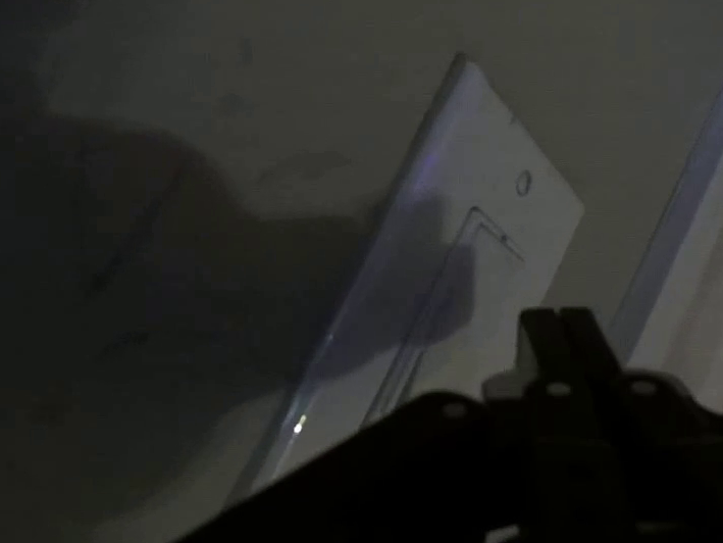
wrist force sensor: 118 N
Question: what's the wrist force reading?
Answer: 118 N

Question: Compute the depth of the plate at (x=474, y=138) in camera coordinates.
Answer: 19.0 cm

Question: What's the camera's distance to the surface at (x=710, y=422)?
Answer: 11.7 cm

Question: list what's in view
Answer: A pale wall, a white switch plate, a pale trim edge on the right, a dark gripper and a shadow.

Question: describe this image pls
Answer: A dark gripper is close to a white switch plate on a dimly lit wall, with a large shadow falling across from the left.

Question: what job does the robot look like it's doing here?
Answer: Probably operating a light switch

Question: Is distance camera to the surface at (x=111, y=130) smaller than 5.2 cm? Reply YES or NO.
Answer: NO

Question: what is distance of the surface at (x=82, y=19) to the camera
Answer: 12.2 cm

